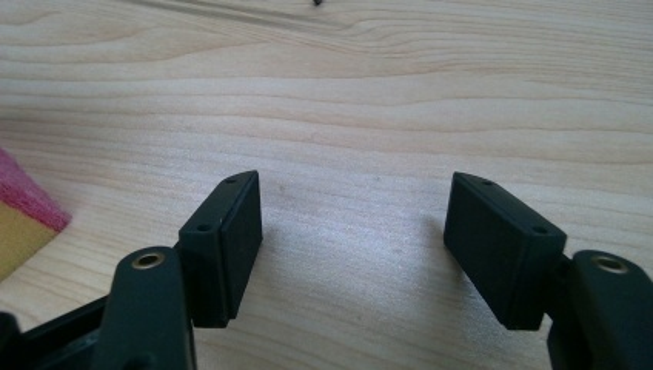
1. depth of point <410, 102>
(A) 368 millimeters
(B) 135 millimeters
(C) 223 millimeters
B
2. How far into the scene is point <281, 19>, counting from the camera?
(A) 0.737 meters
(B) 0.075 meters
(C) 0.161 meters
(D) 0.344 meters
C
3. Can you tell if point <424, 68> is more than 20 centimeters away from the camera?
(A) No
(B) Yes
A
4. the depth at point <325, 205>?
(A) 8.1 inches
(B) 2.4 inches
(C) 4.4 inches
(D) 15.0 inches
C
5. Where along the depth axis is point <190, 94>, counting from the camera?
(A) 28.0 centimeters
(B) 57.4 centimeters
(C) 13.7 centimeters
C
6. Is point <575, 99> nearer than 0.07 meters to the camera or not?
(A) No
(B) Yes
A
